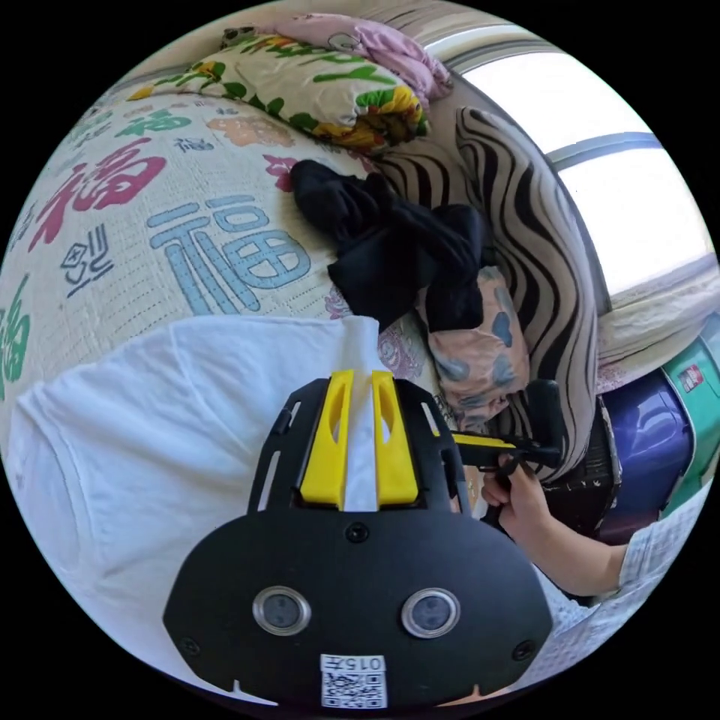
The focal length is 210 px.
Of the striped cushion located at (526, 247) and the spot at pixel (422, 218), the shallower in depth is the spot at pixel (422, 218).
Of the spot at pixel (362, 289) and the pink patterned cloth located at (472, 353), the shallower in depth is the spot at pixel (362, 289).
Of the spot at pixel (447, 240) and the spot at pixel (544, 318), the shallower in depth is the spot at pixel (447, 240).
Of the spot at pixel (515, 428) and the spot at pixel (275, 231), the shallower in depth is the spot at pixel (275, 231).
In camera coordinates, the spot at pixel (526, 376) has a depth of 15.3 inches.
